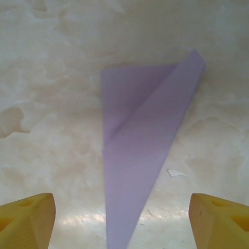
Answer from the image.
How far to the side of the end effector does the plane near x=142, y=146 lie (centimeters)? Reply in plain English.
1.8 cm to the right, roughly.
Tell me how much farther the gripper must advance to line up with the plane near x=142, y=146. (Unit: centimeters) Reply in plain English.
The plane near x=142, y=146: 8.3 cm.
